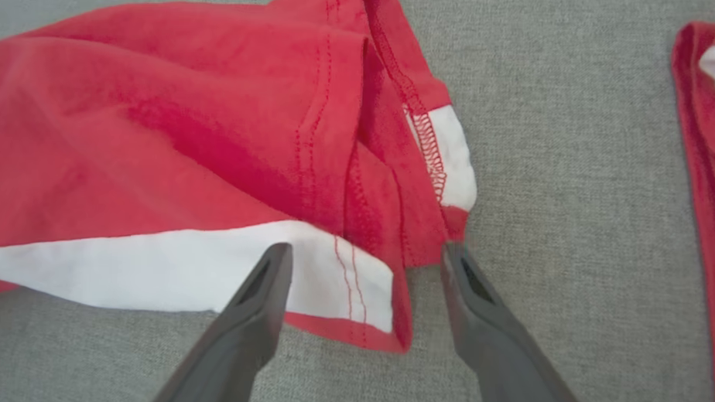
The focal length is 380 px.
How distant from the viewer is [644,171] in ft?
0.395

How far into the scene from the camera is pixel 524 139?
0.135 meters

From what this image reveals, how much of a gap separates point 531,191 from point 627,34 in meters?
0.077

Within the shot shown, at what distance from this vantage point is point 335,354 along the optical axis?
5.10 inches

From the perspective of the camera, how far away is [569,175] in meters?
0.126

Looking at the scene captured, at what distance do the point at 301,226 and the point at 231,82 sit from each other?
2.28 inches

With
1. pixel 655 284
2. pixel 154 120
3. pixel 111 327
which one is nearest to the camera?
pixel 655 284

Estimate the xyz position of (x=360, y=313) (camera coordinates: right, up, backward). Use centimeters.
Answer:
(0.1, -3.3, -11.0)

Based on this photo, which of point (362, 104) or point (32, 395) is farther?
point (32, 395)

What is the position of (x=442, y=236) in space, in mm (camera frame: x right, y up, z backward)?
(25, -11, -111)

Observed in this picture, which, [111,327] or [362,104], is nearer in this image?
[362,104]

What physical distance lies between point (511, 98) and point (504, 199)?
41 millimetres

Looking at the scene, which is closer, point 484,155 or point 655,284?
point 655,284

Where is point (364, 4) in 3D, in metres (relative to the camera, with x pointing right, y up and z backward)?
(0.003, 0.075, -0.146)

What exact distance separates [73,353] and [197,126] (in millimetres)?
119

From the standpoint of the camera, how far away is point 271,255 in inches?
3.79

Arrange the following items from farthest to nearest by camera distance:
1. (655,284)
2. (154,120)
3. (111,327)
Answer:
(111,327) → (154,120) → (655,284)

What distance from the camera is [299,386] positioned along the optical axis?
130 mm

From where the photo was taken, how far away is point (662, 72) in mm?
131

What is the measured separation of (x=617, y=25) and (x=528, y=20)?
0.112 feet

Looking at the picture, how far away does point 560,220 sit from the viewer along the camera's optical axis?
0.122 metres

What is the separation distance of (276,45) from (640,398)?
6.30 inches

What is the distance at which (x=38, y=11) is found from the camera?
0.269m
